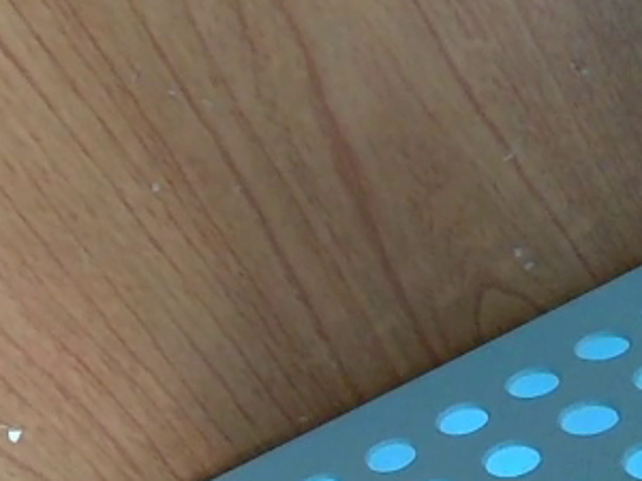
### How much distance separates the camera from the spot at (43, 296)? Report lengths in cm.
14.2 centimetres.

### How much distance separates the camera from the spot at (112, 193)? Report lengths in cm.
14.2 centimetres.

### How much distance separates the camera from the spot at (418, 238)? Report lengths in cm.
16.9 centimetres.

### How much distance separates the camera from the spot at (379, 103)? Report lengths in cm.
15.7 centimetres.

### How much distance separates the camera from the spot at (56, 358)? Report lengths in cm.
14.7 centimetres.

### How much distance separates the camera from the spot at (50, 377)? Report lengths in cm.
14.7 centimetres.

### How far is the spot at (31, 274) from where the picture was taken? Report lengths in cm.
14.0 centimetres.

